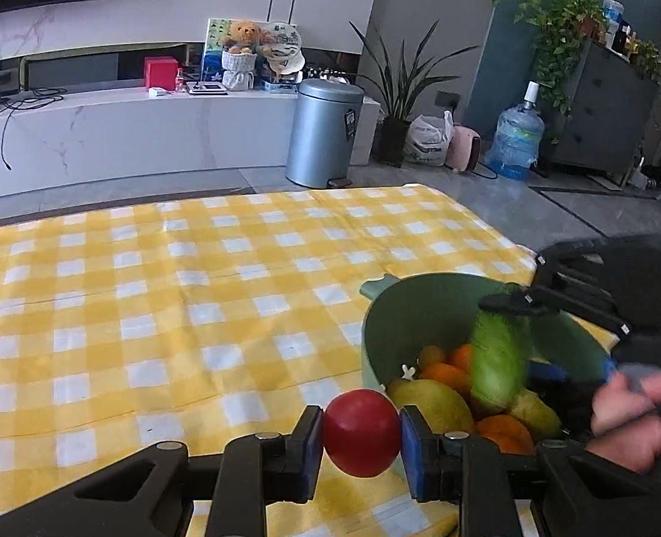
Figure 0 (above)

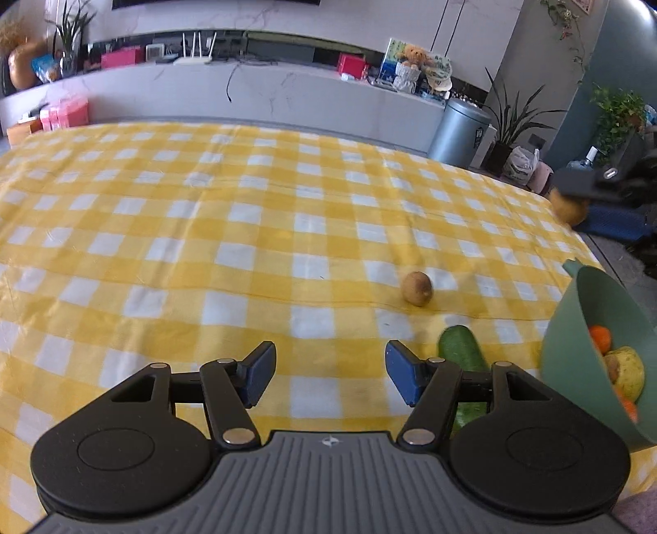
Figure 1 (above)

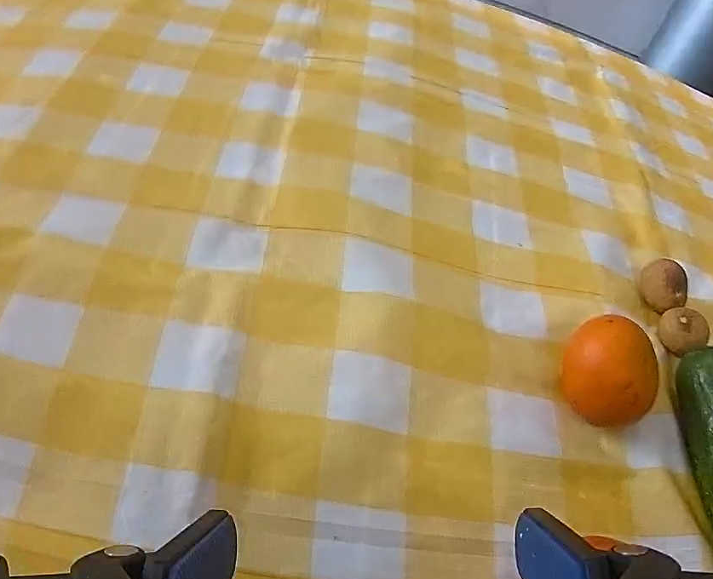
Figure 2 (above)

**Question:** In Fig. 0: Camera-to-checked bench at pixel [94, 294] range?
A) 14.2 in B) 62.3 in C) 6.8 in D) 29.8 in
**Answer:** A) 14.2 in

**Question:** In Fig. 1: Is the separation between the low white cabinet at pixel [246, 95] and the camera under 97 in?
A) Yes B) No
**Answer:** A) Yes

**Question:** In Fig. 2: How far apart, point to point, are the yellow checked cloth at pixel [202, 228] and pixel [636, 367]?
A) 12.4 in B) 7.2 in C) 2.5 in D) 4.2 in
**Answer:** B) 7.2 in

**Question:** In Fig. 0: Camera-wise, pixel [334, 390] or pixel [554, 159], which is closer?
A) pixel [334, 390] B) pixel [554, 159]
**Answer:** A) pixel [334, 390]

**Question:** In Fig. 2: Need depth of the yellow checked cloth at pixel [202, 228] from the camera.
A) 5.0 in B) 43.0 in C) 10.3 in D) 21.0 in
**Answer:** C) 10.3 in

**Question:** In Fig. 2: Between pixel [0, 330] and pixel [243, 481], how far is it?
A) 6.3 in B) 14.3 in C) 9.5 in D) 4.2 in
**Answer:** D) 4.2 in

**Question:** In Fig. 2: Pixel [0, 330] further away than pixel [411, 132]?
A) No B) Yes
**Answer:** A) No

